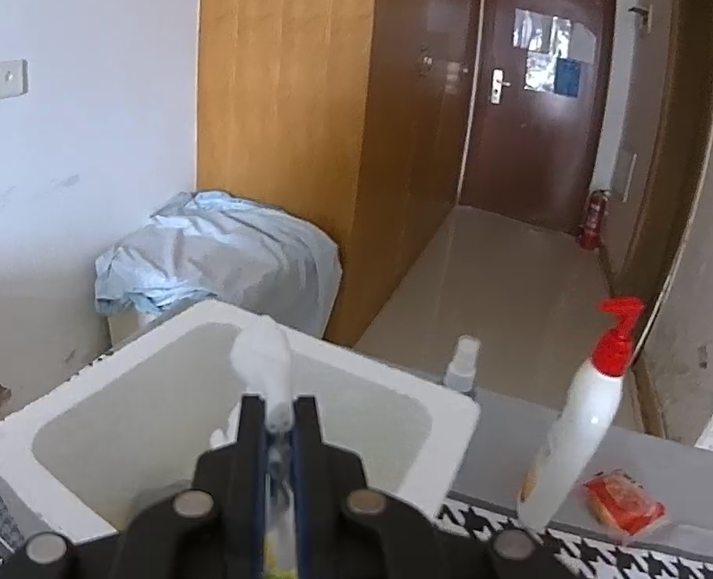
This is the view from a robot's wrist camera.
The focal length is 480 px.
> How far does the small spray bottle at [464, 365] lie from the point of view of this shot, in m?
The depth is 0.359 m.
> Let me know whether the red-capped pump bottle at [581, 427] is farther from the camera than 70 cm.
nope
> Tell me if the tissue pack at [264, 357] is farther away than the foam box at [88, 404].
nope
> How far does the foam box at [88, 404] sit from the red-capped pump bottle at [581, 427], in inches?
They're about 12.2 in apart.
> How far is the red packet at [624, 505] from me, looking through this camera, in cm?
It's about 34.6 cm away.
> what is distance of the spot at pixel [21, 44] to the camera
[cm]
Around 78.8 cm.
